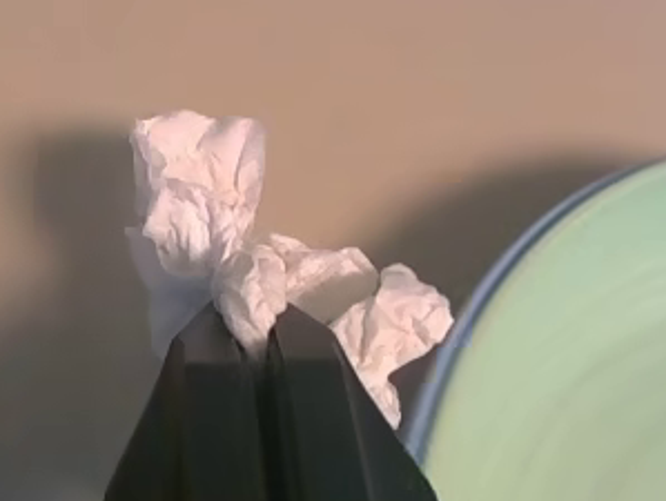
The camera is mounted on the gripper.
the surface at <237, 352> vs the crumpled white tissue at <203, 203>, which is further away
It's the crumpled white tissue at <203, 203>.
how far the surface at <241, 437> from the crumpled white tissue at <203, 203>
My estimate is 4.7 centimetres.
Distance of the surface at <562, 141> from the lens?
Somewhere near 21.4 centimetres.
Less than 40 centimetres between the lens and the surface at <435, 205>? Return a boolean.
True
